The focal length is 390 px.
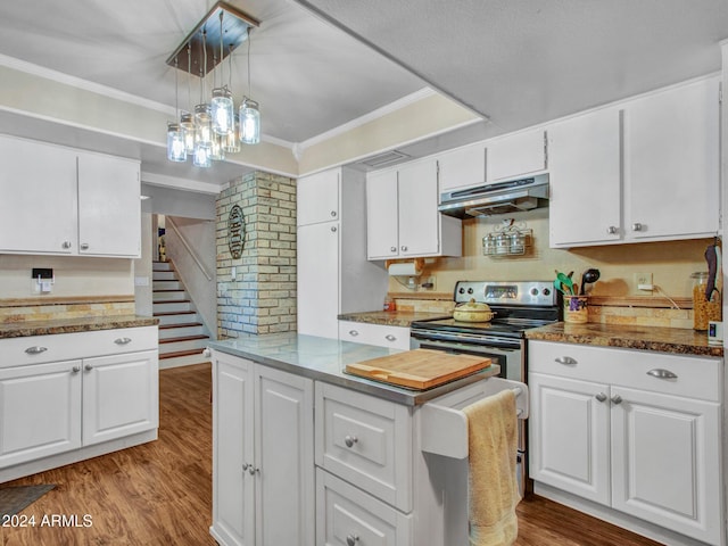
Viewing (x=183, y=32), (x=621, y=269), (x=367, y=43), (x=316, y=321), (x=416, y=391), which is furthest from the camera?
(x=316, y=321)

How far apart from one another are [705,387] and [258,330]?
123 inches

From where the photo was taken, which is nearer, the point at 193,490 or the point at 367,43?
the point at 367,43

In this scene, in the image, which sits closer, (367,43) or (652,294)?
(367,43)

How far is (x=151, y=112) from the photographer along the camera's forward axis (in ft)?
9.37

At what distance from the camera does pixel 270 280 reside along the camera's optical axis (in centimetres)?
368

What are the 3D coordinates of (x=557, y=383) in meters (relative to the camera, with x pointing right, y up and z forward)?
(1.05, -0.60, 2.09)

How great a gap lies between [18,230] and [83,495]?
1789mm

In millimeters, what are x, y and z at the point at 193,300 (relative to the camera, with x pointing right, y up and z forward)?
(-2868, -470, 6520)

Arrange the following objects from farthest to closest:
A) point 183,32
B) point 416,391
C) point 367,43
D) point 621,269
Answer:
point 621,269, point 183,32, point 367,43, point 416,391

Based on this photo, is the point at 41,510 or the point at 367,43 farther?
the point at 41,510

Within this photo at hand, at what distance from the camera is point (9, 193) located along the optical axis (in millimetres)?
2596

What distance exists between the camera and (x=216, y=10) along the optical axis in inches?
72.9

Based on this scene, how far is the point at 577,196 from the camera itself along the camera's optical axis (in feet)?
7.73

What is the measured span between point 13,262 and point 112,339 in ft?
3.18

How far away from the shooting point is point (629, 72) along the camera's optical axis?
190 cm

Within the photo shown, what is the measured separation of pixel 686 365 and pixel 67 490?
3392mm

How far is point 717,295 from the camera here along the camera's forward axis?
201 centimetres

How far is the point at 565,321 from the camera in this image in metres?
2.54

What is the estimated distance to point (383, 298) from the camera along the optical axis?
12.6 ft

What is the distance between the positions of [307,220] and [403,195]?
1.00 m

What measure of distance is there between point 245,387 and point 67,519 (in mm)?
1404

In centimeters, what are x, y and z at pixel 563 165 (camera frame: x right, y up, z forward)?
(125, 67, 242)
